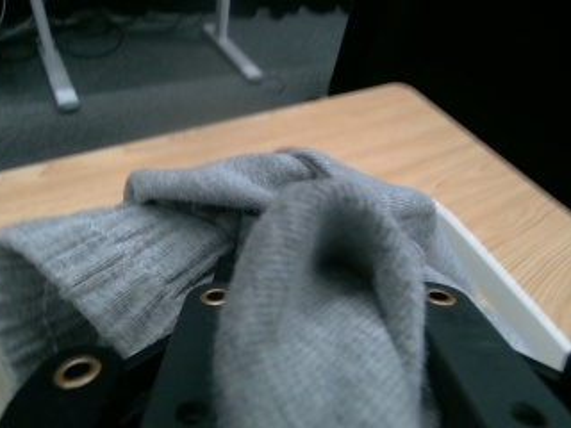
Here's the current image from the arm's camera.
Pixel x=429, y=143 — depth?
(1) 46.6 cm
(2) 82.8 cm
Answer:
1
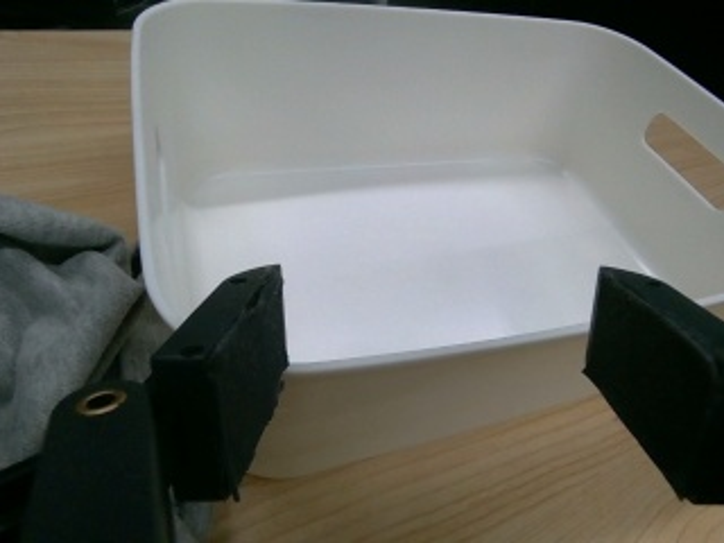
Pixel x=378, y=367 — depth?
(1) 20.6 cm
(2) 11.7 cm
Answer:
2
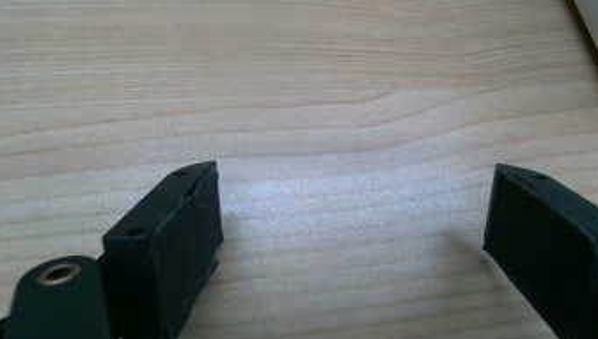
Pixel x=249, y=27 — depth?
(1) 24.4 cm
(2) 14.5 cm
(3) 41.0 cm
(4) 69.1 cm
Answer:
2
